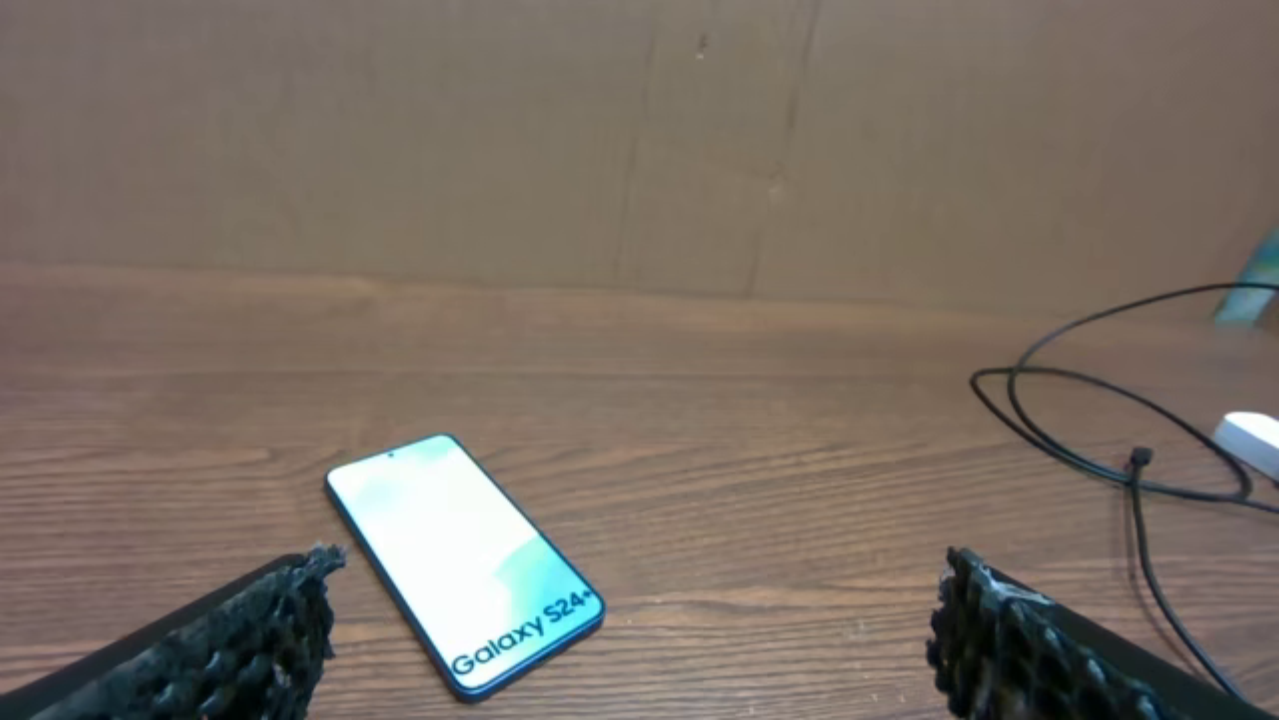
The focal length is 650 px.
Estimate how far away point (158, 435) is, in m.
0.362
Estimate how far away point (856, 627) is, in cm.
31.9
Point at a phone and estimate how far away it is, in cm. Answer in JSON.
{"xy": [500, 603], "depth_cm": 29.1}
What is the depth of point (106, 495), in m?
0.319
